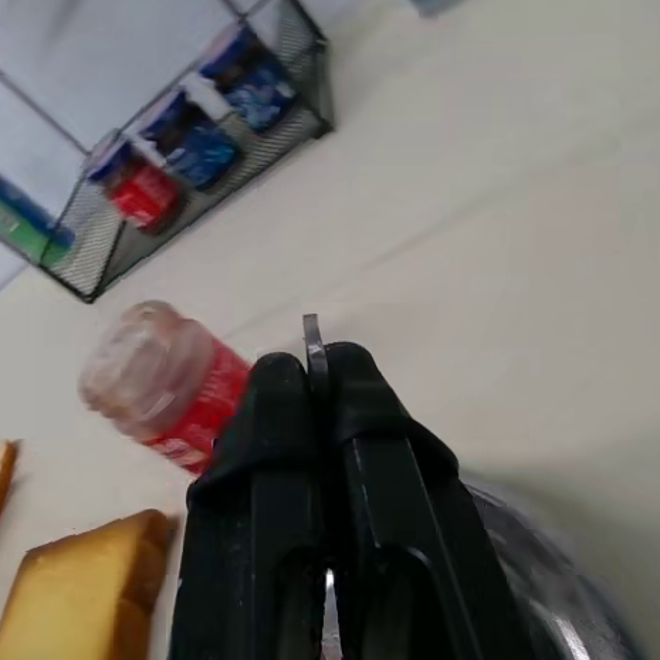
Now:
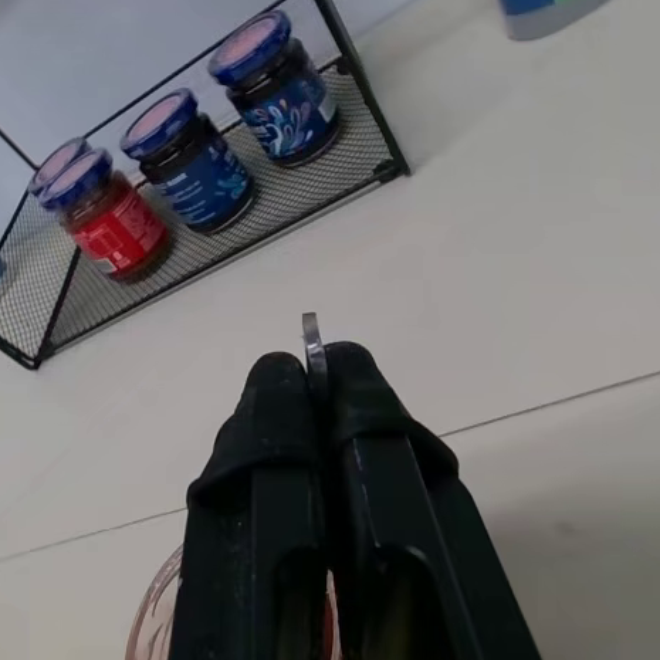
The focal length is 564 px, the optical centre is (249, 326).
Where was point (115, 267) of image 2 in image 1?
[142, 222]
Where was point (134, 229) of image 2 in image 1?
[151, 192]
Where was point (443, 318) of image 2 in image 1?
[328, 227]
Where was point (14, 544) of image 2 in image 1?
[74, 407]
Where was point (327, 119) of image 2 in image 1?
[288, 96]
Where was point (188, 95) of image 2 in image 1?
[181, 90]
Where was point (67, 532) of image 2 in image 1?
hidden
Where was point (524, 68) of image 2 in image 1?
[423, 41]
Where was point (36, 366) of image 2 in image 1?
[92, 301]
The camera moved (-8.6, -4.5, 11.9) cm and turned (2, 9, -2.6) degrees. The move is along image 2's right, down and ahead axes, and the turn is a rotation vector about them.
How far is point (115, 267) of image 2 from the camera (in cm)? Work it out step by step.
Same point in image 1: (142, 222)
Lens distortion: small
Without the rotation = (142, 222) rotated by (-2, -9, 2.6) degrees = (52, 231)
Parallax in x = 52 - 115 = -63 px
Pixels from centre = 52 - 249 = -197 px
Depth = (focal length × move right - pixels from centre × move ahead) / parallax = (564 × (-8.6) - (-197) × 11.9) / (-63) = (-4850.4 - (-2344.3)) / (-63) = -2506.1 / (-63) = 39.8 cm
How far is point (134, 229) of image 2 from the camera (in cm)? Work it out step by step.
Same point in image 1: (151, 192)
Lens distortion: small
Without the rotation = (151, 192) rotated by (-2, -9, 2.6) degrees = (64, 201)
Parallax in x = 64 - 134 = -70 px
Pixels from centre = 64 - 249 = -185 px
Depth = (focal length × move right - pixels from centre × move ahead) / parallax = (564 × (-8.6) - (-185) × 11.9) / (-70) = (-4850.4 - (-2201.5)) / (-70) = -2648.9 / (-70) = 37.8 cm
